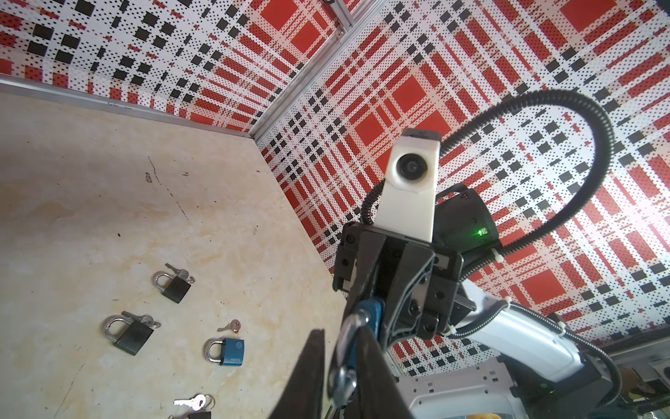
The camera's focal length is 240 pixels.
**Question:** A tight bounding box around the blue padlock at (231, 355) must grow to also include the black padlock at (129, 342). Which side edge has to be pushed outward, the left or right one?
**Answer:** left

**Question:** If some code reports x(the blue padlock at (231, 355)) < x(the black padlock at (129, 342)) for this photo, which way across the image, left or right, does its x-axis run?
**Answer:** left

**Question:** Which vertical edge of the picture, right or left, is nearest to the small key at (233, 326)?
**Answer:** left

